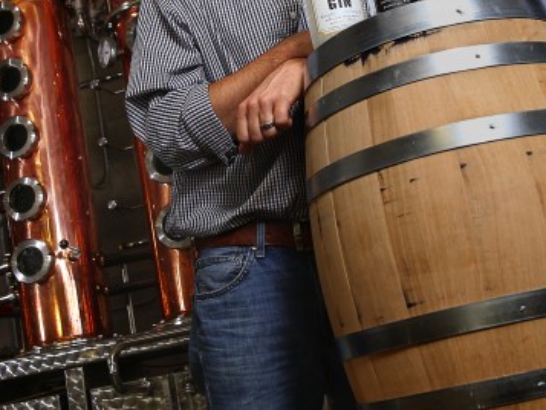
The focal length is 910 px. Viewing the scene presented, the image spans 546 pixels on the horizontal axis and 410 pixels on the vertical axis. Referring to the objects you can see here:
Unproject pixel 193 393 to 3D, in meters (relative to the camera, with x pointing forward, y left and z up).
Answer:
(2.65, 0.23, -0.54)

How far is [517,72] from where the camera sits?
45.2 inches

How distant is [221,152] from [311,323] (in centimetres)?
33

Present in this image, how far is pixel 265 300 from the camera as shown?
1.54 meters

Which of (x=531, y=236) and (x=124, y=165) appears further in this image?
(x=124, y=165)

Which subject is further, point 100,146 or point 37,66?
point 100,146

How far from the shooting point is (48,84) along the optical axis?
3170 mm

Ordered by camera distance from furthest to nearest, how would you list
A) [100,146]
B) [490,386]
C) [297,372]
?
[100,146]
[297,372]
[490,386]

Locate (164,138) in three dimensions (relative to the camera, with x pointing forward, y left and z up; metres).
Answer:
(1.55, 0.19, 0.11)

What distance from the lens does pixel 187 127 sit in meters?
1.50

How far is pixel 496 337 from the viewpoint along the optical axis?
3.55 feet

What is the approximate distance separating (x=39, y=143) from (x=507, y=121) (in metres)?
2.27

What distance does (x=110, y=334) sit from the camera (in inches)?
125

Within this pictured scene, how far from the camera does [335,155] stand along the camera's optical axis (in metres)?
1.21

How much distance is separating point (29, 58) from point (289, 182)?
6.23ft

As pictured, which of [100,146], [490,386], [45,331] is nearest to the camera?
[490,386]

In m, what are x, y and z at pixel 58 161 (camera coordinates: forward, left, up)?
(3.12, 0.74, 0.15)

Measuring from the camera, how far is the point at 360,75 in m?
1.20

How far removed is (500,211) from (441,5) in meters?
0.28

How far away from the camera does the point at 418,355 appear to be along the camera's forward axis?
3.68 ft

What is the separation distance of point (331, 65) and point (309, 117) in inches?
3.7

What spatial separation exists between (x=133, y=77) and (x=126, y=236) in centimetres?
252

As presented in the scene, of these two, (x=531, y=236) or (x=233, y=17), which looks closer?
(x=531, y=236)
